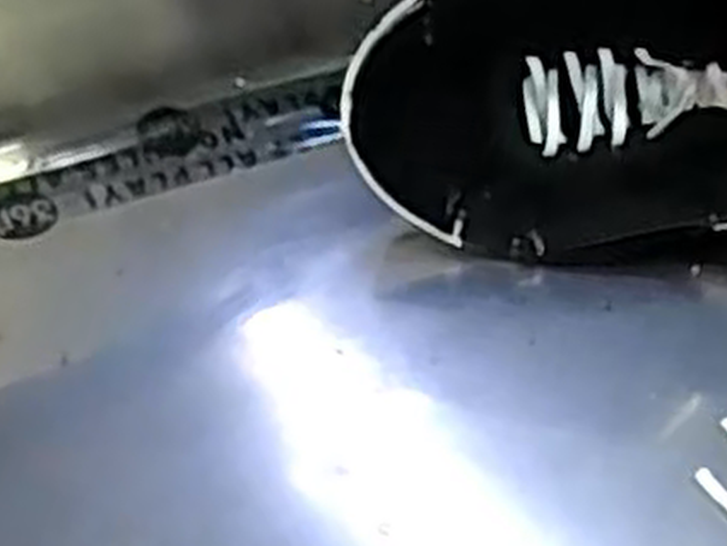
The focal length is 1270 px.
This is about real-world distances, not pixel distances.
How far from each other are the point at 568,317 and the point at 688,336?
55 millimetres

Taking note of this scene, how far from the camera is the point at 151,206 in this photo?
0.669m

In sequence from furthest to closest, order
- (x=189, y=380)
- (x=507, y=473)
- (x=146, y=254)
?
(x=146, y=254), (x=189, y=380), (x=507, y=473)

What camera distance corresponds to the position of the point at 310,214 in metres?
0.657

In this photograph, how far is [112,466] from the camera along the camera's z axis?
531 millimetres

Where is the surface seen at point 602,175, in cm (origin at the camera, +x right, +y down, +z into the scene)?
(12.0, -4.9, 63.3)

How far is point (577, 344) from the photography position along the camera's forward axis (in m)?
0.566

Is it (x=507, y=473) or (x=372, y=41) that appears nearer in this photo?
(x=507, y=473)

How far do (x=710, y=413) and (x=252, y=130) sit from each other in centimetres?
31.9

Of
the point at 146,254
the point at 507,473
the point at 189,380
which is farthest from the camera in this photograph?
the point at 146,254

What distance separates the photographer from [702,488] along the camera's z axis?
478 mm

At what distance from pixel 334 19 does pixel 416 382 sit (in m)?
0.324

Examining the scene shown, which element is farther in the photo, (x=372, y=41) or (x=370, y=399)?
(x=372, y=41)

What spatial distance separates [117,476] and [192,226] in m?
0.169

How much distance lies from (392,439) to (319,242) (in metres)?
0.142

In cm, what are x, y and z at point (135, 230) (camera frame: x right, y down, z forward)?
(-11.5, -2.1, 65.4)

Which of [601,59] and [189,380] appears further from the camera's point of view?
[601,59]

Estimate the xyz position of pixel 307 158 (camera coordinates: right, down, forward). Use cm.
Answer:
(-3.0, -6.2, 69.7)

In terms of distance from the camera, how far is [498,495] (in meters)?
0.495

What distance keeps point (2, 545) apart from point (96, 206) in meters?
0.206

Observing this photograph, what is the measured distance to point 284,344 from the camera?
1.931 ft

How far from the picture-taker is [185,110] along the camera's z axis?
715 mm

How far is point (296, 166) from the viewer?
0.694 metres
